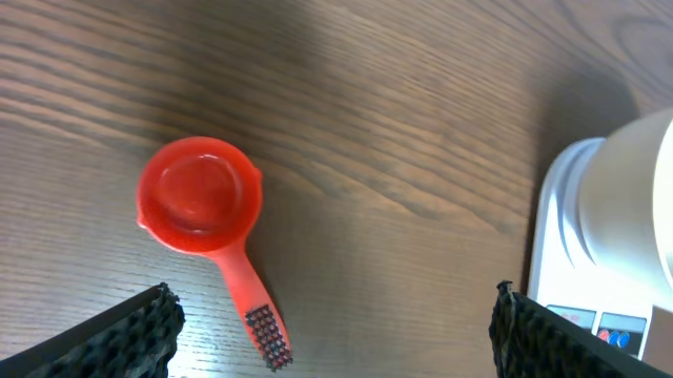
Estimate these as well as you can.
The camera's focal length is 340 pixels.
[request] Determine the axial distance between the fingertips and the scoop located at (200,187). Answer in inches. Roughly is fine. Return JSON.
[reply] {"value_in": 5}
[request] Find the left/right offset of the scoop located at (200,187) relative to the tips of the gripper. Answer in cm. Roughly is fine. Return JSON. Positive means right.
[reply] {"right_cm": -9}
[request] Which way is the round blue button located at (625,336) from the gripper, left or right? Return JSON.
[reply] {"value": "right"}
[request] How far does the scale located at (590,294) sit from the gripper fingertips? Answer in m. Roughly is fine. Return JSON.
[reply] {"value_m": 0.32}
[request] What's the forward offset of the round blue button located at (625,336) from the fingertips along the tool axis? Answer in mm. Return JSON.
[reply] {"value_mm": 158}
